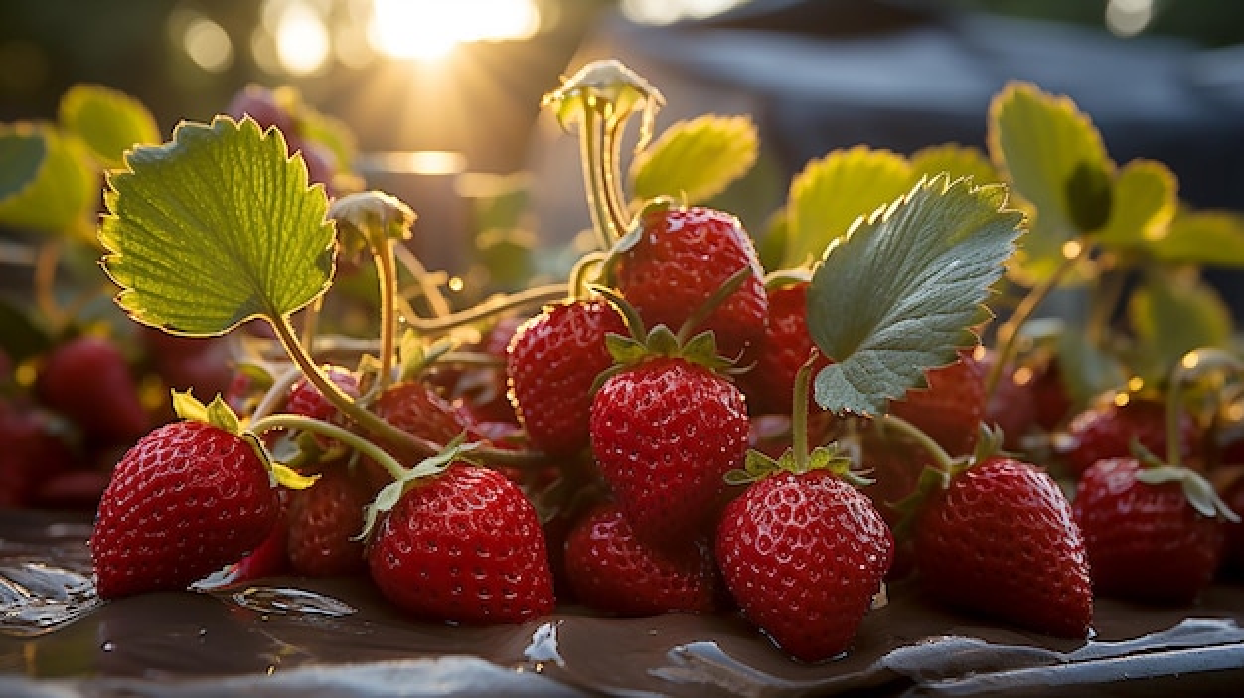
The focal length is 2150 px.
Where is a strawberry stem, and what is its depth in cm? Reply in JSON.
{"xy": [603, 134], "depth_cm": 46.9}
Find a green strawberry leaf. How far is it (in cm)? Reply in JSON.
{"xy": [907, 291], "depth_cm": 41.8}
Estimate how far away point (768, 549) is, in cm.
40.7
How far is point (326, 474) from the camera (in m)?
0.45
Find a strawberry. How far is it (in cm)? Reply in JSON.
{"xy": [803, 557], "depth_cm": 40.4}
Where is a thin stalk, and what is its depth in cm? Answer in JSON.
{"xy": [489, 309], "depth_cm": 47.3}
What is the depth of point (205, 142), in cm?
41.5
